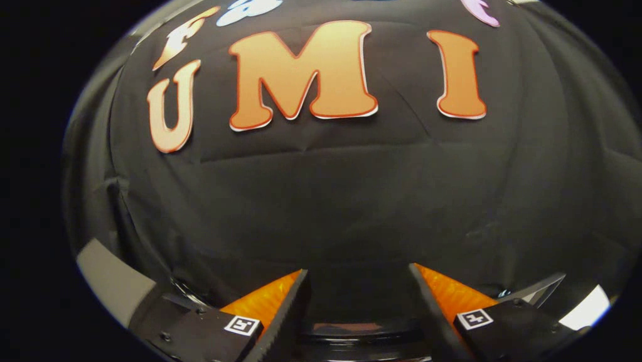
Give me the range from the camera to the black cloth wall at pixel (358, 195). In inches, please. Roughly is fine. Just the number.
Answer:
20
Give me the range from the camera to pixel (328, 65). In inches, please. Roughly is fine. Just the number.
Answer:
16
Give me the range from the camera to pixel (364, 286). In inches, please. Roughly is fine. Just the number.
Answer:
23
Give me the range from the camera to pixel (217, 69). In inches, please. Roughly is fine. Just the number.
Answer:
18
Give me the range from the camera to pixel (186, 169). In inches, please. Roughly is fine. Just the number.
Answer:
22
